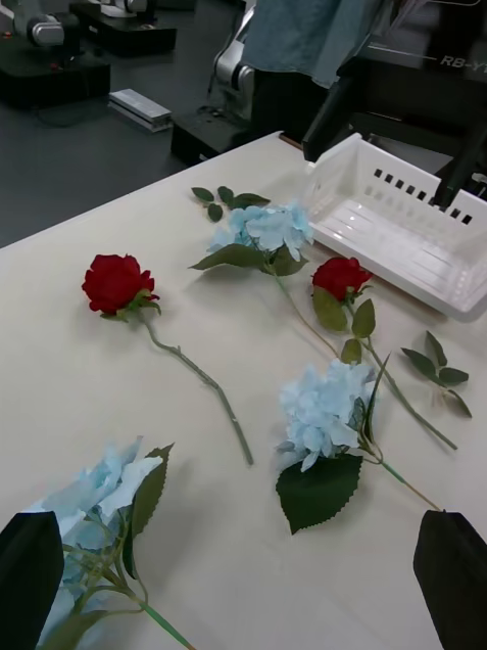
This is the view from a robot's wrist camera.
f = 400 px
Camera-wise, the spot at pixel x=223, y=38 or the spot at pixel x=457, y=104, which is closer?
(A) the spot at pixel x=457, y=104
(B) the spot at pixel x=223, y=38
(A)
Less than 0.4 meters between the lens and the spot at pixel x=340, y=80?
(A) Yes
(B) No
(A)
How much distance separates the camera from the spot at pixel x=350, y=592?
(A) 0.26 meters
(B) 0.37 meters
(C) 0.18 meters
(B)
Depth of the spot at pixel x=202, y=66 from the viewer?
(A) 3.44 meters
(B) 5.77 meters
(A)
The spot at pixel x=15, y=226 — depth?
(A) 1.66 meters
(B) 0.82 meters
(A)
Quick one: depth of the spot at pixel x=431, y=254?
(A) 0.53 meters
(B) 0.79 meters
(B)
